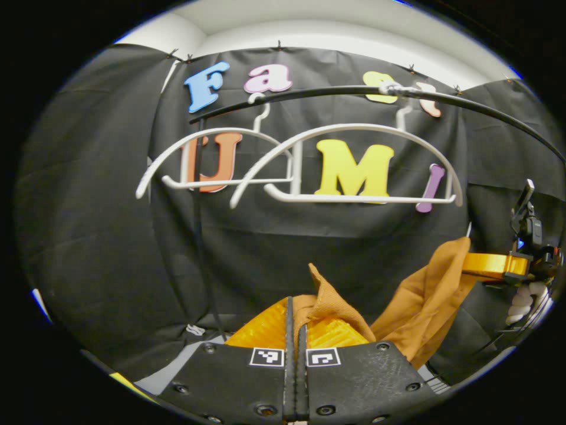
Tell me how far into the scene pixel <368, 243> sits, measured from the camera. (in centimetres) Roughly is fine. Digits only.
74
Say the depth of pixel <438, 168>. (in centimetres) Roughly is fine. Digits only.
63
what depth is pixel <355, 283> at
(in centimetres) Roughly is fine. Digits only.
78
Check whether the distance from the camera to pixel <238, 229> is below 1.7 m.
yes
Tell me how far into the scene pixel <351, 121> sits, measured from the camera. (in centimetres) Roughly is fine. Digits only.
67
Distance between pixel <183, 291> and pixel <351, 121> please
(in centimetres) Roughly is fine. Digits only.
121
